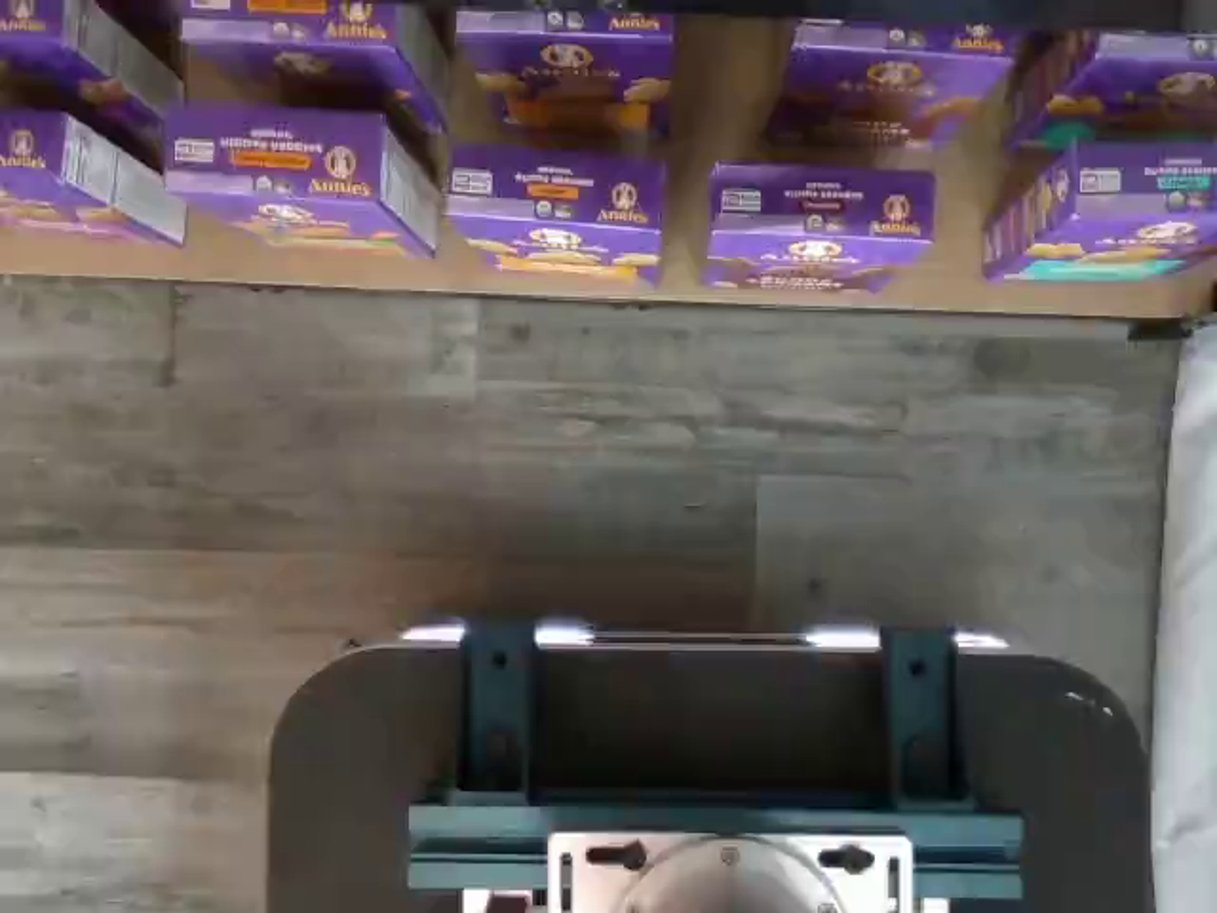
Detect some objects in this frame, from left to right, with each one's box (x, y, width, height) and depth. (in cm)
purple snack box: [0, 108, 186, 137]; 72.2 cm
purple snack box: [0, 0, 183, 160]; 76.2 cm
purple snack box: [165, 105, 276, 152]; 72.9 cm
purple snack box: [181, 0, 268, 133]; 74.9 cm
purple snack box: [447, 145, 217, 140]; 72.9 cm
purple snack box: [456, 11, 217, 122]; 79.5 cm
purple snack box: [704, 164, 232, 127]; 72.8 cm
purple snack box: [768, 19, 249, 126]; 78.3 cm
purple snack box: [983, 143, 234, 139]; 72.5 cm
purple snack box: [1008, 32, 209, 116]; 77.8 cm

